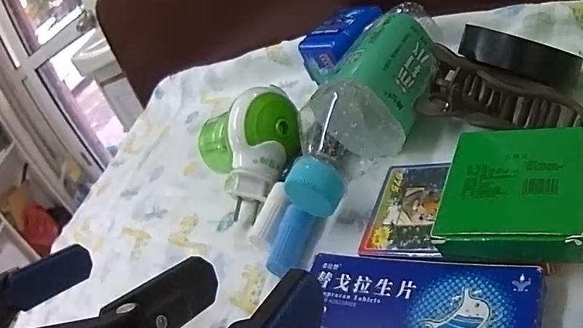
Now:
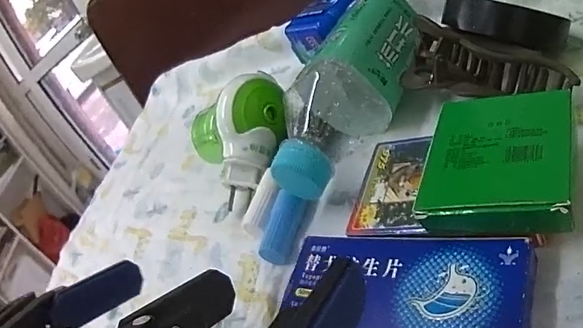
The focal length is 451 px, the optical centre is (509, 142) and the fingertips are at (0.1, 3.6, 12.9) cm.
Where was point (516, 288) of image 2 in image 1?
[528, 314]
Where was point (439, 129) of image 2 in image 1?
[457, 157]
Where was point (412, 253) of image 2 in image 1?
[426, 275]
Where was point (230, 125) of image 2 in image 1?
[241, 137]
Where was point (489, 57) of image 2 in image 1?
[503, 90]
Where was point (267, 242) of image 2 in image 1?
[274, 255]
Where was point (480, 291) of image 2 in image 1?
[493, 316]
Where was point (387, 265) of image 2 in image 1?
[400, 286]
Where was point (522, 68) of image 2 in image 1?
[535, 102]
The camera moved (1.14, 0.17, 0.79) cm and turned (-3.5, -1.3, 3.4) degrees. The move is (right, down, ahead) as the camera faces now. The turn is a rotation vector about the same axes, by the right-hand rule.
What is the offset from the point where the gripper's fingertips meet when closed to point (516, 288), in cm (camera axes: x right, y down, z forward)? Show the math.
Match in image 1: (528, 314)
Lens distortion: small
With the camera's turn undone = (528, 314) rotated by (3.5, 1.3, -3.4) degrees = (547, 282)
Parallax in x = 547 - 516 = 31 px
Pixels from centre = 547 - 509 = 38 px
Depth = (focal length · move right - pixels from centre · move ahead) / parallax = (451 · 1.14 - 38 · 0.79) / 31 = (514.14 - 30.02) / 31 = 484.12 / 31 = 15.6 cm
Right of the camera ≈ 0.3 cm
Down from the camera ≈ 5.3 cm
From the fingertips = (right, down, depth) - fingertips = (0.3, 5.3, 15.6) - (0.1, 3.6, 12.9) = (0.2, 1.7, 2.7) cm
Would closing now pinch that exact spot? no
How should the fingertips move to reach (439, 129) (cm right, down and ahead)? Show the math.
Match in image 1: (457, 157)
Lens distortion: small
With the camera's turn undone = (457, 157) rotated by (3.5, 1.3, -3.4) degrees = (468, 132)
Parallax in x = 468 - 439 = 29 px
Pixels from centre = 468 - 509 = -41 px
Depth = (focal length · move right - pixels from centre · move ahead) / parallax = (451 · 1.14 - (-41) · 0.79) / 29 = (514.14 - (-32.39)) / 29 = 546.53 / 29 = 18.8 cm
Right of the camera = (x - centre x) · depth / focal length = (439 - 509) · 18.8 / 451 = -2.9 cm
Down from the camera = (y - centre y) · depth / focal length = (129 - 142) · 18.8 / 451 = -0.5 cm
From the fingertips = (right, down, depth) - fingertips = (-2.9, -0.5, 18.8) - (0.1, 3.6, 12.9) = (-3.0, -4.1, 5.9) cm
Would closing now pinch that exact spot? no
